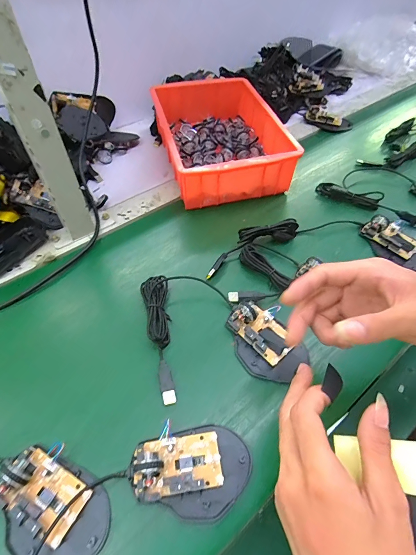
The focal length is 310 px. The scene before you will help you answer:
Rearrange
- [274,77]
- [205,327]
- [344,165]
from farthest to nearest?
1. [274,77]
2. [344,165]
3. [205,327]

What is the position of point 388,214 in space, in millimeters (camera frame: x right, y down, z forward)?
(293, -102, 505)

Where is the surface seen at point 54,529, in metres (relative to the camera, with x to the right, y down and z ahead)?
(-0.126, 0.208, 0.257)

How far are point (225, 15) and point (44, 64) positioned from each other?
1.057 meters

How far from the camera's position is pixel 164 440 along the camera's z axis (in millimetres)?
295

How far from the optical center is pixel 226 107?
675 mm

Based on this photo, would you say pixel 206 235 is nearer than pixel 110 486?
No

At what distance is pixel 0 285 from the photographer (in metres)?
0.432

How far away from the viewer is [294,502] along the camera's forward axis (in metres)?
0.196

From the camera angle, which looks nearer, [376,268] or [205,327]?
[376,268]

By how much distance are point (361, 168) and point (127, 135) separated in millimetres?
474

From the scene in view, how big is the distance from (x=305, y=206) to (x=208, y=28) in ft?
4.506

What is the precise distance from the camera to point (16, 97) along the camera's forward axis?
32.1cm

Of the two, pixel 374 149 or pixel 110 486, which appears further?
pixel 374 149

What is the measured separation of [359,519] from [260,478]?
12.6 cm

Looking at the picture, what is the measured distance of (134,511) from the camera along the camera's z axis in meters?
0.273

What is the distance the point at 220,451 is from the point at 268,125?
0.529 meters

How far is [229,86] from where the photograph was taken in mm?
635

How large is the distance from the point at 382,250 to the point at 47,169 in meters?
0.475

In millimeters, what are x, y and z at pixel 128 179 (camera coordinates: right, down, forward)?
(-152, -188, 598)

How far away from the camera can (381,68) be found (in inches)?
33.67

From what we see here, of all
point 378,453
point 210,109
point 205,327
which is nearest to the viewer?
point 378,453

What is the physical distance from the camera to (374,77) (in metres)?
0.853
